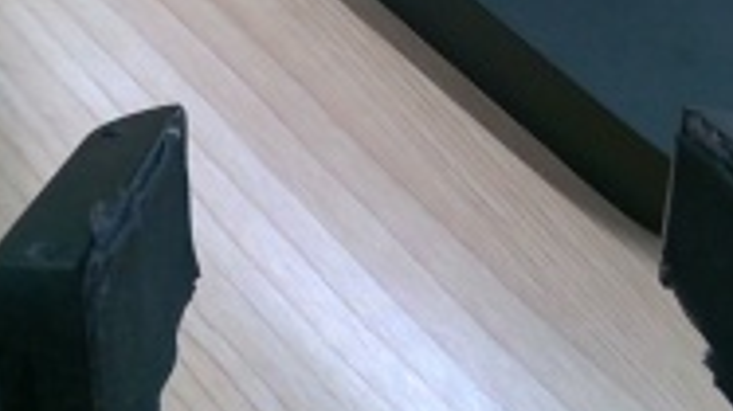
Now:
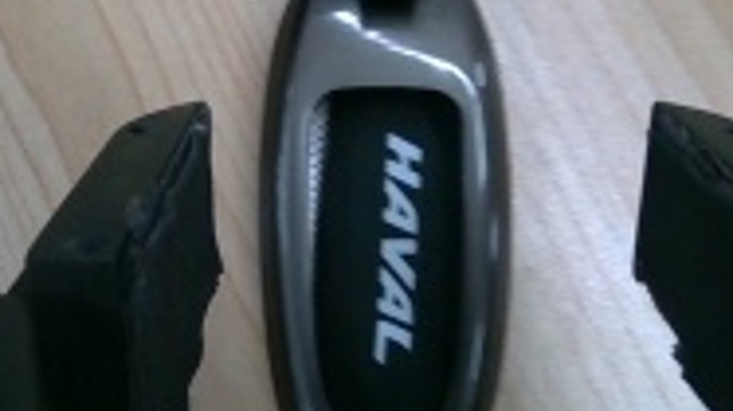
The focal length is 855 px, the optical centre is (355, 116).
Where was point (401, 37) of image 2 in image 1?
out of view
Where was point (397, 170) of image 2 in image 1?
out of view
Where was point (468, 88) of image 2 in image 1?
out of view
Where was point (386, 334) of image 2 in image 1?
out of view
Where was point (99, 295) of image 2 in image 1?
on the gripper
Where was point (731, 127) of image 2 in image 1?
on the gripper
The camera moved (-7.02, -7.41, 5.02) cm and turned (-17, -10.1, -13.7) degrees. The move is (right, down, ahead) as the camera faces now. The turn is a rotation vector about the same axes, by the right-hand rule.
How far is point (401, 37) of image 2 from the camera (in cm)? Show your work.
Same point in image 1: out of view, so can't triangulate
Depth by eye ≈ 14.2 cm
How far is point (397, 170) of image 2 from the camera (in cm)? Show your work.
Same point in image 1: out of view, so can't triangulate
Depth by eye ≈ 14.3 cm
